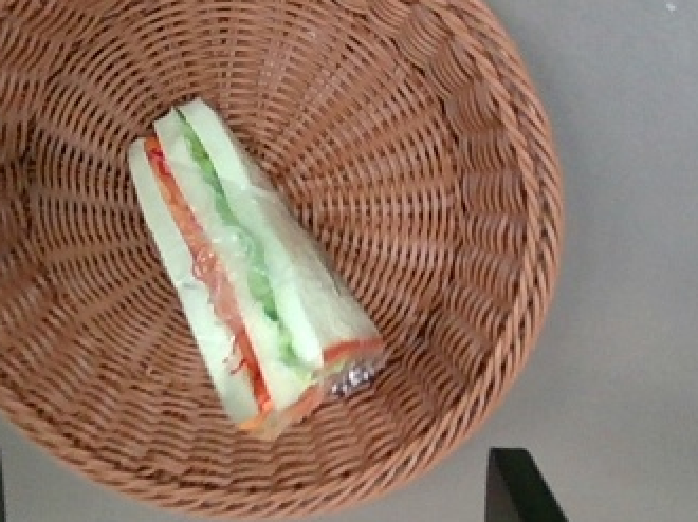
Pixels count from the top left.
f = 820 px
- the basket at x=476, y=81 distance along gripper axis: 19.5 centimeters.
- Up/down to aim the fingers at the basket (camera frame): Up.
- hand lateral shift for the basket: 8.2 centimeters to the right.
